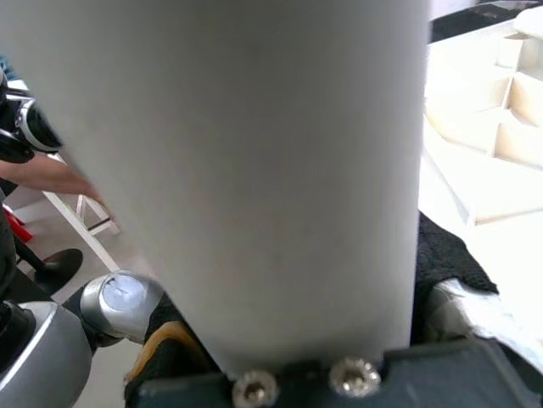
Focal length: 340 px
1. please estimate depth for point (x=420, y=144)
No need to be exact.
55 millimetres
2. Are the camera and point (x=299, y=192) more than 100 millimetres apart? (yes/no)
No
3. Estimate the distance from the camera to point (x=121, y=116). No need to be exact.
42 millimetres
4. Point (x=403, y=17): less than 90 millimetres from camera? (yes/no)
Yes
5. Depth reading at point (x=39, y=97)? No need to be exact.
47 millimetres
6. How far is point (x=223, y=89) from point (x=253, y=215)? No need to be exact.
18 millimetres
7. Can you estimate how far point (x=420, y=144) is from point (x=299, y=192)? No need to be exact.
22 millimetres
